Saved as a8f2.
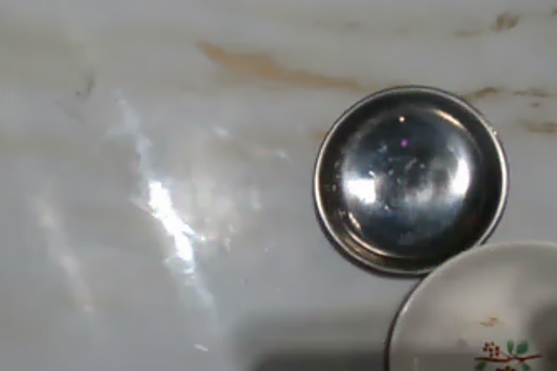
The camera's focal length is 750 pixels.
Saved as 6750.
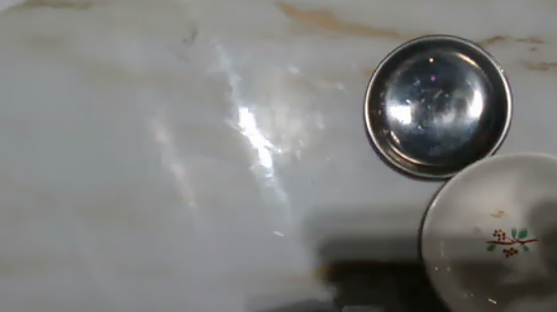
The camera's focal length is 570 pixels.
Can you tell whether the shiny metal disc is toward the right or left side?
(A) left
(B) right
(B) right
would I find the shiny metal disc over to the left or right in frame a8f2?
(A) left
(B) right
(B) right
